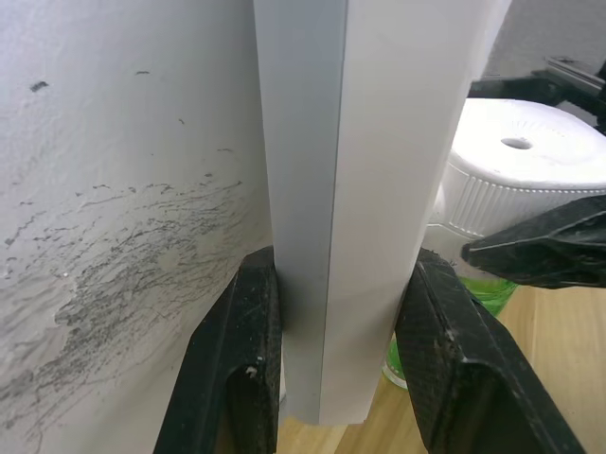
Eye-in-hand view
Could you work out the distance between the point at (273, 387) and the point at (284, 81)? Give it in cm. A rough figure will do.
5

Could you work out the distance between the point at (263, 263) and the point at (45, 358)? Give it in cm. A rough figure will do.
9

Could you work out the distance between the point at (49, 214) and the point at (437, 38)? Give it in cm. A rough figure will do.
10

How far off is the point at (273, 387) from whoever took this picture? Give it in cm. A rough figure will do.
6

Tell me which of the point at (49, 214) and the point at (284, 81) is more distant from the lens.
point at (49, 214)

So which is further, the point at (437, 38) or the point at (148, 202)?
point at (148, 202)

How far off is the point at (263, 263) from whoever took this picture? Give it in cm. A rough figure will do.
8

